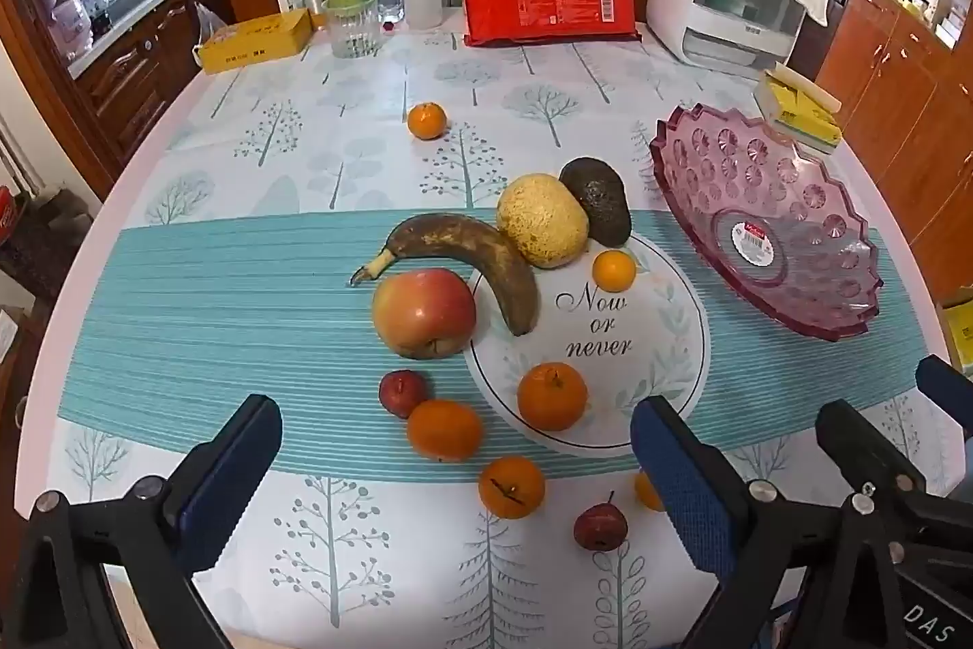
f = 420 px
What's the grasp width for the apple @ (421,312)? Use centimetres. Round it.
7 centimetres
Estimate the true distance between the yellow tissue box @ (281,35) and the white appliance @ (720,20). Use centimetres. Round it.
68 centimetres
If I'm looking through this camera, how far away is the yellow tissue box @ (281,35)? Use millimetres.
538 millimetres
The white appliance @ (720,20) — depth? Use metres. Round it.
0.44 metres
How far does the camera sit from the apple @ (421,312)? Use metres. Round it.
0.26 metres
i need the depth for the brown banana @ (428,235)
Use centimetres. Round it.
32 centimetres
